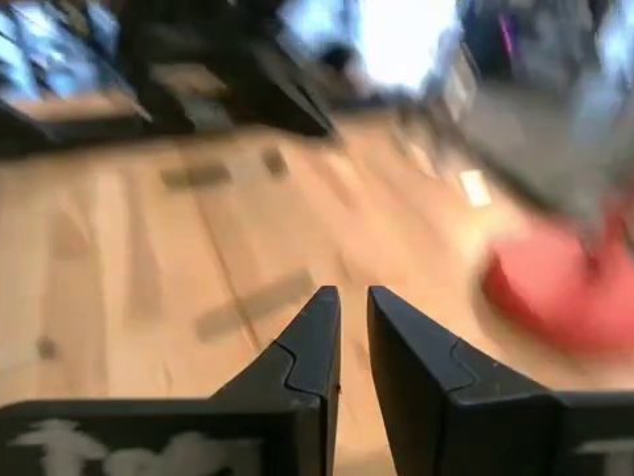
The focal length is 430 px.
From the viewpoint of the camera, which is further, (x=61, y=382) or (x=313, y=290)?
(x=313, y=290)

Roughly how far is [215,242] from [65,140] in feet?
0.787

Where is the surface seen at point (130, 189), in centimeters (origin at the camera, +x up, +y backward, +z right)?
(5.1, -45.6, -19.8)

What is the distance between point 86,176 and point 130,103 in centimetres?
16.7

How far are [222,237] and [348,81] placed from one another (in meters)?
0.182

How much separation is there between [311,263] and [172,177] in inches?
7.93

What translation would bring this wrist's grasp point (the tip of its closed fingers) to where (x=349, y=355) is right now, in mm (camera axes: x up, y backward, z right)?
(-69, -209, 13)

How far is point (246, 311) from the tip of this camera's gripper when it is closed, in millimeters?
246

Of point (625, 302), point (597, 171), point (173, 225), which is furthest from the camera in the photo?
point (597, 171)

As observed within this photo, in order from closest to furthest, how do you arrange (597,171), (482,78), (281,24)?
(281,24), (597,171), (482,78)

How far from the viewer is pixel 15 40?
1.934 m

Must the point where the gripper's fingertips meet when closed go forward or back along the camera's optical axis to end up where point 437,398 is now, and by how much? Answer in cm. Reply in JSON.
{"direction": "back", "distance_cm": 4.9}

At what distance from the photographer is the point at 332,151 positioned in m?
0.557

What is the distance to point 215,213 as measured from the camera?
1.435 ft

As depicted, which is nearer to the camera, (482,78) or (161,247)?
(161,247)

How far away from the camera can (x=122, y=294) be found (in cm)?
34.6

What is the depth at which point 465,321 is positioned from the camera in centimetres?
35.2

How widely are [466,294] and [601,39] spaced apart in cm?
325.8

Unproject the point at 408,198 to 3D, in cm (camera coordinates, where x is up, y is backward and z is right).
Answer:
(4.4, -48.5, 10.3)

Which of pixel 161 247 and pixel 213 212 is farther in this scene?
pixel 213 212

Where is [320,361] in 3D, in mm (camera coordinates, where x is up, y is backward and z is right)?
(-20, -68, 1)

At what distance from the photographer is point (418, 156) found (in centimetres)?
56.2

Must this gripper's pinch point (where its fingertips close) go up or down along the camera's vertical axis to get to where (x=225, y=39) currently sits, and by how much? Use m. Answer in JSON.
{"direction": "up", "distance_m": 0.153}

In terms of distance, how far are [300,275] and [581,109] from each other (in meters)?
3.389

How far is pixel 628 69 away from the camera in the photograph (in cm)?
306.1

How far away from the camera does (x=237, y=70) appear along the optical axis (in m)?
0.286

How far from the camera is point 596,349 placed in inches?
13.16
